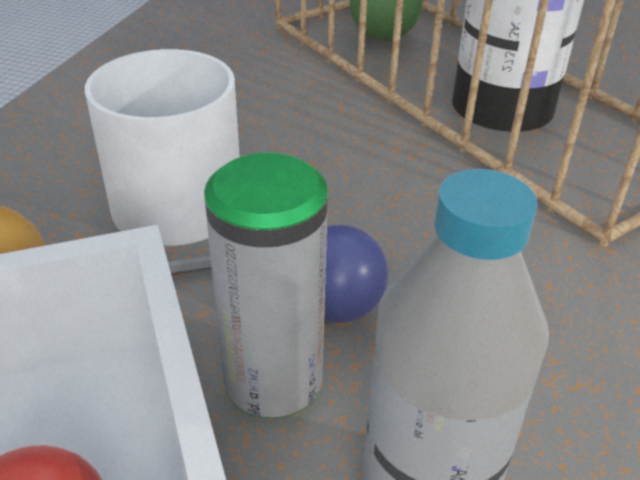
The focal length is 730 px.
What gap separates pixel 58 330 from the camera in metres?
0.39

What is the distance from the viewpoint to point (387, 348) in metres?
0.25

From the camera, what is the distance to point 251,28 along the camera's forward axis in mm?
743

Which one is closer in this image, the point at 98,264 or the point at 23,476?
the point at 23,476

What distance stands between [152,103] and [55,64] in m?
1.85

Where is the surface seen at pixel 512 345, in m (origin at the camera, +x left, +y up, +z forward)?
(-0.063, -0.034, 0.237)

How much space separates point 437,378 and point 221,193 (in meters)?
0.12

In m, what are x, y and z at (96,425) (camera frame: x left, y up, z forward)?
(0.114, -0.094, 0.369)

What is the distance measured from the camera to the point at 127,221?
478 millimetres

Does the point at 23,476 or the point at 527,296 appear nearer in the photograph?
the point at 527,296

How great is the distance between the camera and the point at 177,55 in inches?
19.27

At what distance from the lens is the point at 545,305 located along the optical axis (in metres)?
0.45

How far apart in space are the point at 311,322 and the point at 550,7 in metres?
0.33

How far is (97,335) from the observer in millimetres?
396

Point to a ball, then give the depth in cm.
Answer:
(352, 274), 39.4 cm

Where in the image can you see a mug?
(162, 149)

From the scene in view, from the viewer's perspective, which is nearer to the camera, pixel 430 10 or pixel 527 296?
pixel 527 296

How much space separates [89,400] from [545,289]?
0.911 ft

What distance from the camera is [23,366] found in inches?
15.47
